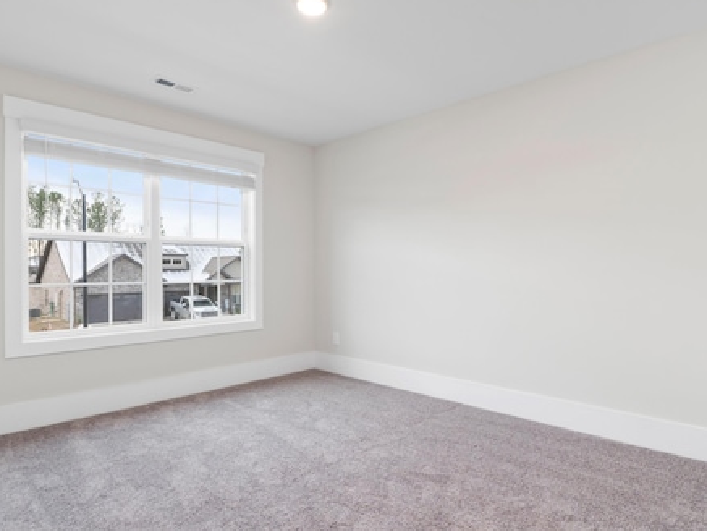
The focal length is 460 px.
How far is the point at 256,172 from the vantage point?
14.3 ft

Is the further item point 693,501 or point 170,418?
point 170,418

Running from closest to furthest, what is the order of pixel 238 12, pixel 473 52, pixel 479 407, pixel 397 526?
pixel 397 526
pixel 238 12
pixel 473 52
pixel 479 407

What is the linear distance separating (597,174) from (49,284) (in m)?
3.82

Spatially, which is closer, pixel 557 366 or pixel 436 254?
pixel 557 366

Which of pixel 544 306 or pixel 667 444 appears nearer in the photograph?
pixel 667 444

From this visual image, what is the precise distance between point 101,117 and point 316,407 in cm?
269

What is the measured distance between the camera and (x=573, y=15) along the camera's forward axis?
240 cm

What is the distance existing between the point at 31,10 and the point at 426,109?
2.67m

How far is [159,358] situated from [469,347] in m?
2.50

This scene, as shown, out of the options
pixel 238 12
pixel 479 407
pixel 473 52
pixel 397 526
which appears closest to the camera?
pixel 397 526

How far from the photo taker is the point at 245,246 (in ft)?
14.4

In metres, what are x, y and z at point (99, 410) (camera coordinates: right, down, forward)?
(-1.87, 1.07, 3.35)

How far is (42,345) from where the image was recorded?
3.11 meters

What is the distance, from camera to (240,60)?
9.59 ft

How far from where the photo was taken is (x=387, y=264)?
13.7 ft

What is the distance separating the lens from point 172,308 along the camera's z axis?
12.9 ft

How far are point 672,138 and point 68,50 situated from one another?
3599mm

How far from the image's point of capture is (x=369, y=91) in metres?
3.43

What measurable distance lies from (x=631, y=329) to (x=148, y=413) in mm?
3342

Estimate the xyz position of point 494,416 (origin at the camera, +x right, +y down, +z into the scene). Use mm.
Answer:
(1016, 1094, 3283)

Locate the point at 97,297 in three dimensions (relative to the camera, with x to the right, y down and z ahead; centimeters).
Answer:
(-197, 24, 352)

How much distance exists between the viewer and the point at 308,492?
7.20 feet
